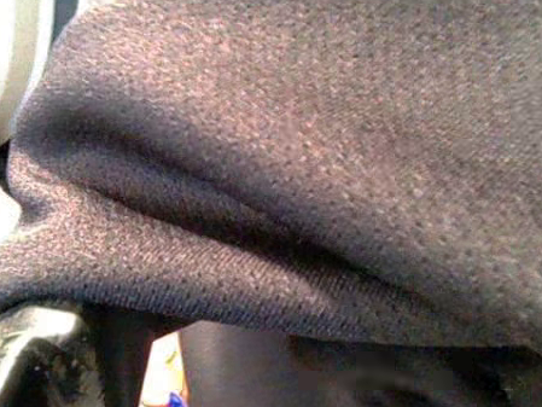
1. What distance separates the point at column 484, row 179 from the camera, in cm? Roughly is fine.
about 5 centimeters
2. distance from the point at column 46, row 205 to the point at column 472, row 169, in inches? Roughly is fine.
about 2 inches
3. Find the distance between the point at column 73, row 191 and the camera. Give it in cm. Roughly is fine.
about 6 centimeters
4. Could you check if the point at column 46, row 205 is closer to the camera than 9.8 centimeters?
yes
